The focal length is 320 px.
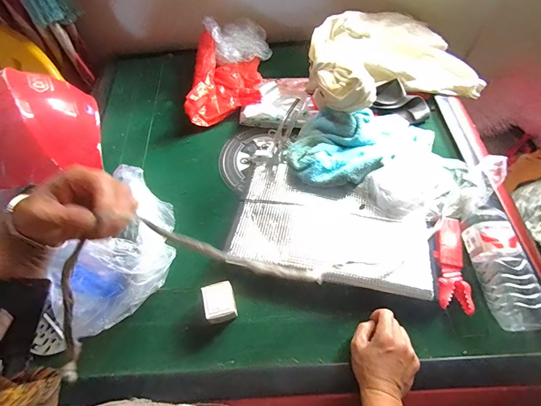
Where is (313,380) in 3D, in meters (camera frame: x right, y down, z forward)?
(0.059, 0.248, 0.465)

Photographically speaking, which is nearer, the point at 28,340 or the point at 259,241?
the point at 28,340

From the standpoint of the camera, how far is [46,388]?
11.49 inches

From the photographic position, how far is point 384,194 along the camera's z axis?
55.6cm

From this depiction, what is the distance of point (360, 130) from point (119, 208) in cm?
46.1

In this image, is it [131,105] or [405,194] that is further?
[131,105]

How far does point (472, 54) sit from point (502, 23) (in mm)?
100

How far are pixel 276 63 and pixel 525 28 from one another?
0.716 metres

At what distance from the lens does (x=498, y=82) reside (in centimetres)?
101.5

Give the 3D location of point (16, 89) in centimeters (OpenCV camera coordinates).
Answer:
(-40.7, -18.2, 49.7)

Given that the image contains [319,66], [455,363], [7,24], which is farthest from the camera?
[7,24]

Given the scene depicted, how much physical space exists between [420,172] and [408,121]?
143 mm

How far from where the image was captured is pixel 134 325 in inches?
20.75

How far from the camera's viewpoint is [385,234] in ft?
1.816

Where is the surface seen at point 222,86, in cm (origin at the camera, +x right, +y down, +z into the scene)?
(-11.3, -27.4, 74.6)

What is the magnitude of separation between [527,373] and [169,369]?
0.506 metres

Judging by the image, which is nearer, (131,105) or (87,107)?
(87,107)

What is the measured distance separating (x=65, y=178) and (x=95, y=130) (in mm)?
386

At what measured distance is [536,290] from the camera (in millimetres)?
473

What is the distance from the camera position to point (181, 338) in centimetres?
50.6

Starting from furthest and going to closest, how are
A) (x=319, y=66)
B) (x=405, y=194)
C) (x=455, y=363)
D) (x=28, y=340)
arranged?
(x=319, y=66), (x=405, y=194), (x=455, y=363), (x=28, y=340)

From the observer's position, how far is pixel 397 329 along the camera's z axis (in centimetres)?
45.5

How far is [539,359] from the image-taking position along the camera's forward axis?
0.470 meters
